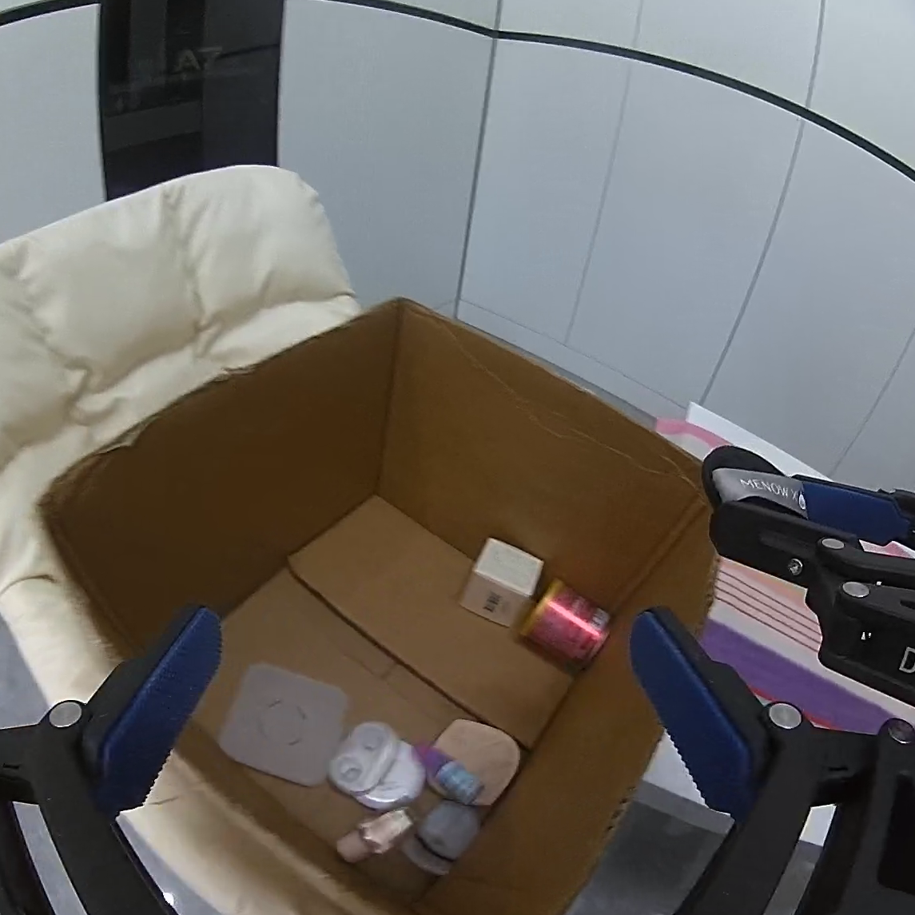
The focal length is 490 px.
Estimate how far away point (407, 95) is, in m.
0.966
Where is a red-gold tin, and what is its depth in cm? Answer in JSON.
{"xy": [565, 621], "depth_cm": 36.6}
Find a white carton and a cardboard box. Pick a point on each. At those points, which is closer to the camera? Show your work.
White carton: at (501, 574), depth ≈ 38.8 cm
Cardboard box: at (236, 481), depth ≈ 31.0 cm
Compare the depths: 31.0 < 38.8
Closer to the camera: cardboard box
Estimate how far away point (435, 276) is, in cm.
150.1
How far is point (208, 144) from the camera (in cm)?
70.0
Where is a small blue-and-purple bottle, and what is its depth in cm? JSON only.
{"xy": [449, 773], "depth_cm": 29.1}
